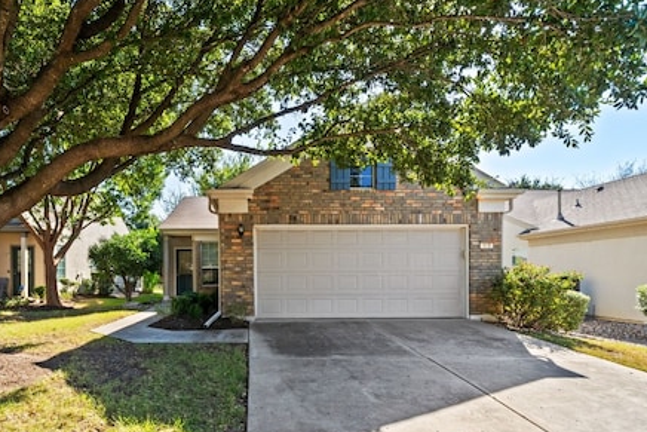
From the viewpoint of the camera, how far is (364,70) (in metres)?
7.05

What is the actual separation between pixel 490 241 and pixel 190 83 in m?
7.69

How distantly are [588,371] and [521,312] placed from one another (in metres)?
3.85

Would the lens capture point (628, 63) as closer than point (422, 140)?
Yes

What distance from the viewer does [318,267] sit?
10.7 metres

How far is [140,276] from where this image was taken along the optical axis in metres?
19.2

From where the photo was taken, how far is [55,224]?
15.2 meters

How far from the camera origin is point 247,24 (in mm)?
6755

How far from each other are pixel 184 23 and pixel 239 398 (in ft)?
17.1

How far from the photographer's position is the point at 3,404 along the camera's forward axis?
4.33m

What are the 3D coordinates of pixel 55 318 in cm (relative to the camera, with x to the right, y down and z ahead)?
(-695, 267, 1127)

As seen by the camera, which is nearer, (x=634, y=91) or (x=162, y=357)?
(x=634, y=91)

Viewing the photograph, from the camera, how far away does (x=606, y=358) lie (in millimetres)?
7279

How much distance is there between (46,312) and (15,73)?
830cm

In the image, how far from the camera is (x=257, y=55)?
5598 millimetres

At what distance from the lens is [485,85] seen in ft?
23.1

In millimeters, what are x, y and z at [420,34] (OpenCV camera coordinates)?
(1370, -2553, 6478)

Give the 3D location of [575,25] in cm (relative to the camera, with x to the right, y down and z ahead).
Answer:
(232, -175, 426)

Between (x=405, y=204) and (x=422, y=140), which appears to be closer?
(x=422, y=140)

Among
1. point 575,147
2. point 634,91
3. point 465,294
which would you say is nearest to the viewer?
point 634,91

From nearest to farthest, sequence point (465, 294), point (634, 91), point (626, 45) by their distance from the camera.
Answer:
point (626, 45), point (634, 91), point (465, 294)

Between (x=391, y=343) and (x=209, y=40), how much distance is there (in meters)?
5.82

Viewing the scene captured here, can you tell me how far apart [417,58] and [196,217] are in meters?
11.3
